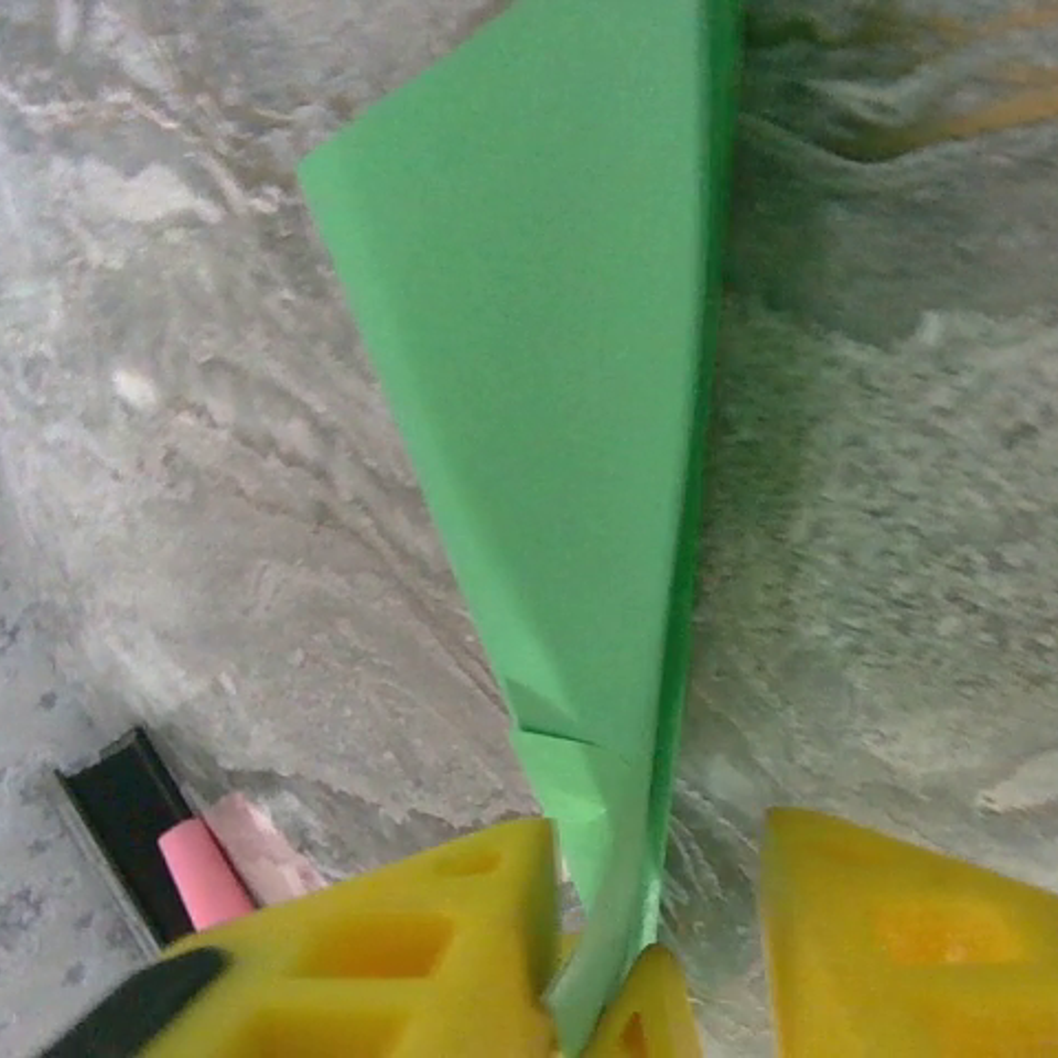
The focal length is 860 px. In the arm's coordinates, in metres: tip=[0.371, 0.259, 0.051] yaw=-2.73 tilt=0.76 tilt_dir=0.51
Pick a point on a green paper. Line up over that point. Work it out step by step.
Green paper: at (521, 210)
Where the gripper would land: (826, 709)
Error right in the image ≈ -0.046 m
Error up in the image ≈ 0.058 m
Image right, in the arm's axes = (cos(yaw), sin(yaw)) = (cos(-2.73), sin(-2.73)) = (-0.916, -0.400)
Image up, in the arm's axes = (-sin(yaw), cos(yaw)) = (0.400, -0.916)
Move = error right × image right + error up × image up = -0.046 × (-0.916, -0.400) + 0.058 × (0.400, -0.916) = (0.065, -0.035) m
Target = tip + move = (0.371, 0.259) + (0.065, -0.035) = (0.436, 0.224) m
Distance to move = √(0.065² + (-0.035)²) = 0.074 m
Already lined up (within 0.02 m)? 0.074 ≥ 0.02, so no
